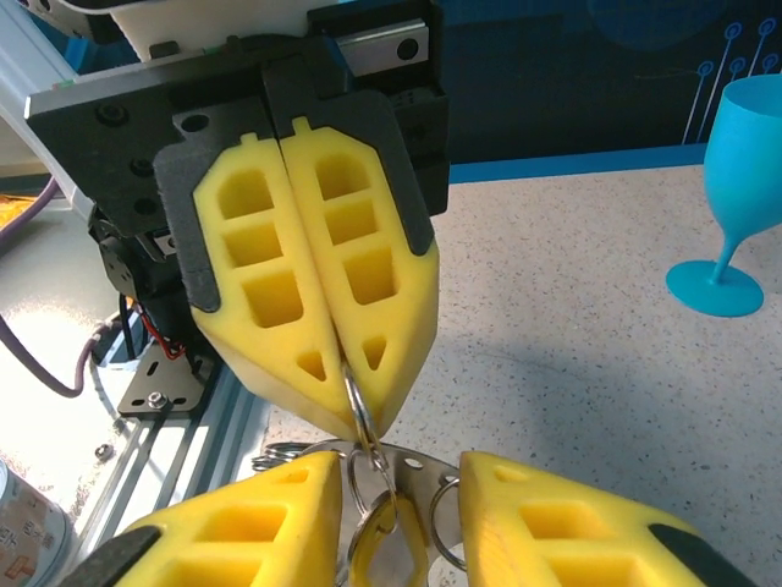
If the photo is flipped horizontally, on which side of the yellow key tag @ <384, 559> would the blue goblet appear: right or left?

left

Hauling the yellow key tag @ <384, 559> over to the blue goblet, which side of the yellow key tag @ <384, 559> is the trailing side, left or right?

left

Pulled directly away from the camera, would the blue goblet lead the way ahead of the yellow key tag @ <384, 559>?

yes

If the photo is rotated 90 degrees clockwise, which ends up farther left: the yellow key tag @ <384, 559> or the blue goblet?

the yellow key tag

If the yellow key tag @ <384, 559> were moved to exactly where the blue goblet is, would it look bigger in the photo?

no

